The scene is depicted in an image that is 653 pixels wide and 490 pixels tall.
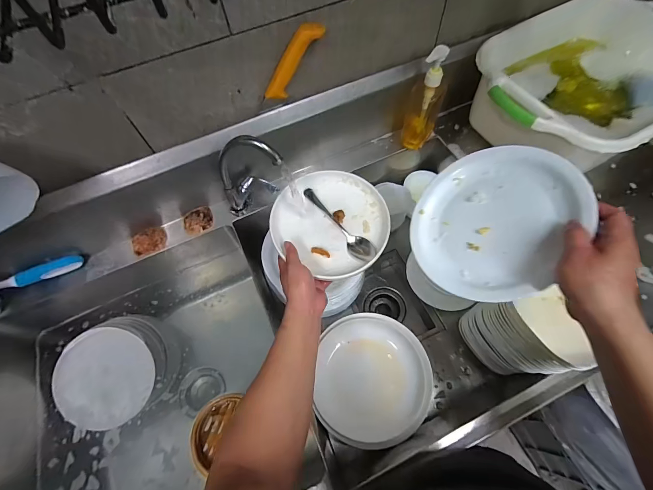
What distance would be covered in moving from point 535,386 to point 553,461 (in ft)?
2.877

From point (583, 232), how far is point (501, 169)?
0.482 feet

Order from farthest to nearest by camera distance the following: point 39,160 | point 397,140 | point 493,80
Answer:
1. point 397,140
2. point 493,80
3. point 39,160

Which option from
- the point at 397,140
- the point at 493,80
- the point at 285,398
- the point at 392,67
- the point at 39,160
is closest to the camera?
the point at 285,398

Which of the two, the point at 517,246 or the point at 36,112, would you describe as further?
the point at 36,112

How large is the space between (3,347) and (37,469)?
10.23 inches

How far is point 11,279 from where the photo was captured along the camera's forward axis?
626mm

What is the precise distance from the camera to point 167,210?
2.250ft

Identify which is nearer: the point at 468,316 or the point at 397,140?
the point at 468,316

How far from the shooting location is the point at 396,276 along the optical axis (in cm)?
92.7

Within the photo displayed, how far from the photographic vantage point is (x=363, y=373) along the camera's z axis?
2.124 feet

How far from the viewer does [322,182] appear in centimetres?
64.3

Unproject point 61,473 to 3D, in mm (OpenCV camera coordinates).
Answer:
(-511, 439, 606)

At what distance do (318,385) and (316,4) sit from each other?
681mm

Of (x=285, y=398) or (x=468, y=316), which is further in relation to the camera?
(x=468, y=316)

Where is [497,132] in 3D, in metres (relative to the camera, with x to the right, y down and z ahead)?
(0.387, -0.256, 0.712)

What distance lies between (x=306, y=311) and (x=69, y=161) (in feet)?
1.571

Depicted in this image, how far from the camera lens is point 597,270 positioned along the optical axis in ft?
1.088

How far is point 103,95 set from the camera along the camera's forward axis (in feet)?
1.572

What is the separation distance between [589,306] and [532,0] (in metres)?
0.685

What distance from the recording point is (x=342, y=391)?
25.08 inches

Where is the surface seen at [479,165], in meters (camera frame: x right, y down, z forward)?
(0.234, -0.121, 0.482)

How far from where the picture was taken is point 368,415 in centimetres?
61.6
